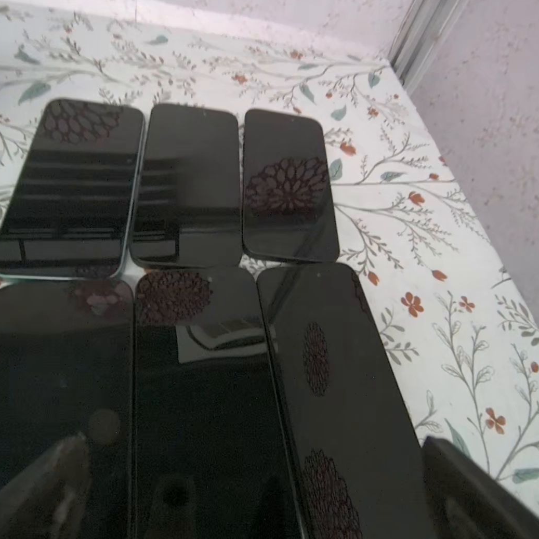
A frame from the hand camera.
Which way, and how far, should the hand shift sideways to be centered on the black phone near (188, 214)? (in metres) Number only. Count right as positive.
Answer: -0.044
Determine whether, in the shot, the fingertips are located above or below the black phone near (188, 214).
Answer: below
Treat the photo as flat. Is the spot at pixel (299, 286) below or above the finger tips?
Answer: above
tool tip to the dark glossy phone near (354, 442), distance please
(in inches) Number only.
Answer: 4.3
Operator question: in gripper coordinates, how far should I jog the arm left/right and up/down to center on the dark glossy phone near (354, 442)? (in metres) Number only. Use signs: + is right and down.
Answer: 0.053, 0.074
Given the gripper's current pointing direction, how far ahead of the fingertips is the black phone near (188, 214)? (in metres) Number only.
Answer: 0.165
